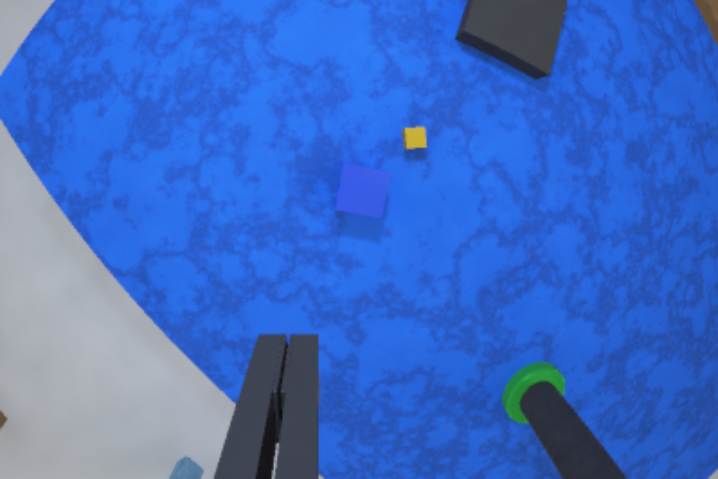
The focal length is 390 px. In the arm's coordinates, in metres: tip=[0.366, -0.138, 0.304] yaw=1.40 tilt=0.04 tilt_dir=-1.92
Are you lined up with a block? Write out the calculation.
Block: at (362, 189)
Going straight down, the gripper lands at: (322, 213)
Error right in the image ≈ 0.039 m
Error up in the image ≈ 0.029 m
Image right, in the arm's axes = (cos(yaw), sin(yaw)) = (cos(1.40), sin(1.40)) = (0.170, 0.985)
Image up, in the arm's axes = (-sin(yaw), cos(yaw)) = (-0.985, 0.170)
Move = error right * image right + error up * image up = 0.039 * (0.170, 0.985) + 0.029 * (-0.985, 0.170) = (-0.022, 0.043) m
Goal = tip + move = (0.366, -0.138) + (-0.022, 0.043) = (0.344, -0.095) m
Distance to move = sqrt((-0.022)^2 + 0.043^2) = 0.048 m
Lined up (within 0.02 m)? 0.048 >= 0.02, so no
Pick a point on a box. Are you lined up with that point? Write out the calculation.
Box: at (513, 13)
Going straight down, the gripper lands at: (322, 213)
Error right in the image ≈ 0.199 m
Error up in the image ≈ 0.221 m
Image right, in the arm's axes = (cos(yaw), sin(yaw)) = (cos(1.40), sin(1.40)) = (0.170, 0.985)
Image up, in the arm's axes = (-sin(yaw), cos(yaw)) = (-0.985, 0.170)
Move = error right * image right + error up * image up = 0.199 * (0.170, 0.985) + 0.221 * (-0.985, 0.170) = (-0.184, 0.234) m
Goal = tip + move = (0.366, -0.138) + (-0.184, 0.234) = (0.182, 0.096) m
Distance to move = sqrt((-0.184)^2 + 0.234^2) = 0.298 m
Lined up (within 0.02 m)? 0.298 >= 0.02, so no
